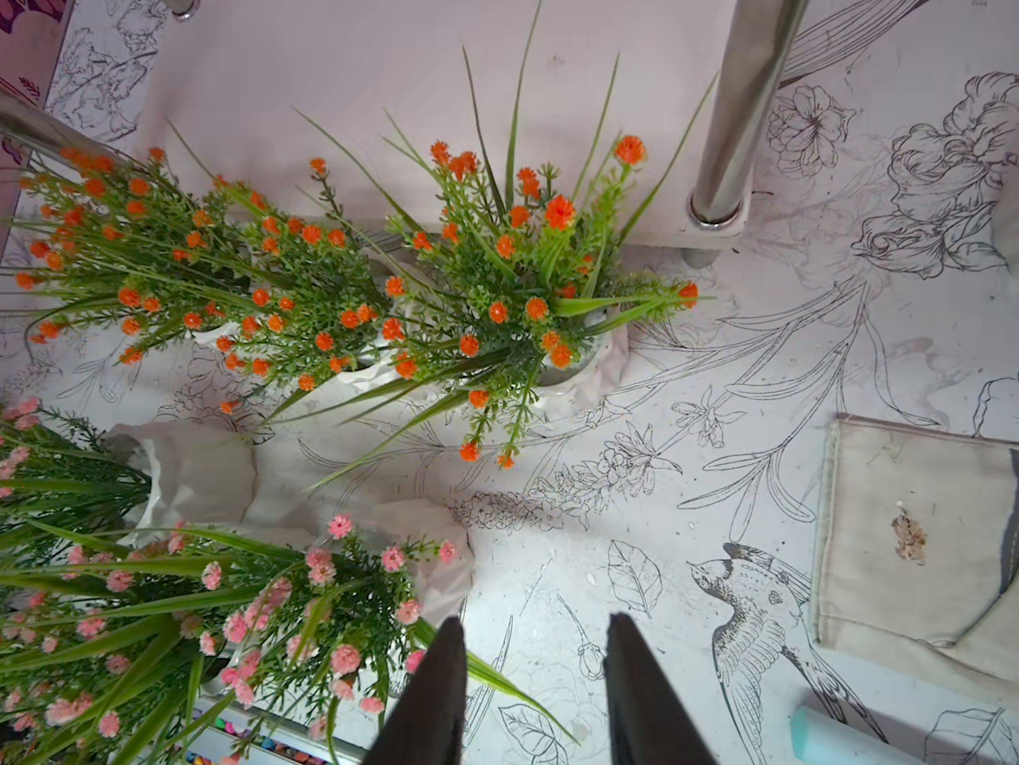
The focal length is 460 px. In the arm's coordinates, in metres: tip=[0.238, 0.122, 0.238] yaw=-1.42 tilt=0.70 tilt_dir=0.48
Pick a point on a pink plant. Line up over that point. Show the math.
Pink plant: pixel (248, 620)
Where the gripper would land: (623, 530)
Gap right in the image ~ -0.145 m
Gap up in the image ~ -0.024 m
Image right, in the arm's axes = (cos(yaw), sin(yaw)) = (cos(-1.42), sin(-1.42)) = (0.150, -0.989)
Image up, in the arm's axes = (-sin(yaw), cos(yaw)) = (0.989, 0.150)
Move = gap right * image right + gap up * image up = -0.145 * (0.150, -0.989) + (-0.024) * (0.989, 0.150) = (-0.045, 0.140) m
Target = tip + move = (0.238, 0.122) + (-0.045, 0.140) = (0.193, 0.262) m
Distance to move = sqrt((-0.045)**2 + 0.140**2) = 0.147 m
Lined up already (within 0.02 m)? 0.147 >= 0.02, so no
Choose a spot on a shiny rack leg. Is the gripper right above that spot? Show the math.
Shiny rack leg: pixel (734, 110)
Where the gripper would land: (623, 530)
Gap right in the image ~ 0.063 m
Gap up in the image ~ 0.173 m
Image right, in the arm's axes = (cos(yaw), sin(yaw)) = (cos(-1.42), sin(-1.42)) = (0.150, -0.989)
Image up, in the arm's axes = (-sin(yaw), cos(yaw)) = (0.989, 0.150)
Move = gap right * image right + gap up * image up = 0.063 * (0.150, -0.989) + 0.173 * (0.989, 0.150) = (0.181, -0.036) m
Target = tip + move = (0.238, 0.122) + (0.181, -0.036) = (0.419, 0.086) m
Distance to move = sqrt(0.181**2 + (-0.036)**2) = 0.185 m
Lined up (within 0.02 m)? 0.185 >= 0.02, so no
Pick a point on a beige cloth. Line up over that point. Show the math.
Beige cloth: pixel (952, 549)
Where the gripper would land: (623, 530)
Gap right in the image ~ 0.187 m
Gap up in the image ~ -0.004 m
Image right, in the arm's axes = (cos(yaw), sin(yaw)) = (cos(-1.42), sin(-1.42)) = (0.150, -0.989)
Image up, in the arm's axes = (-sin(yaw), cos(yaw)) = (0.989, 0.150)
Move = gap right * image right + gap up * image up = 0.187 * (0.150, -0.989) + (-0.004) * (0.989, 0.150) = (0.024, -0.186) m
Target = tip + move = (0.238, 0.122) + (0.024, -0.186) = (0.262, -0.064) m
Distance to move = sqrt(0.024**2 + (-0.186)**2) = 0.188 m
Lined up already (within 0.02 m)? 0.188 >= 0.02, so no
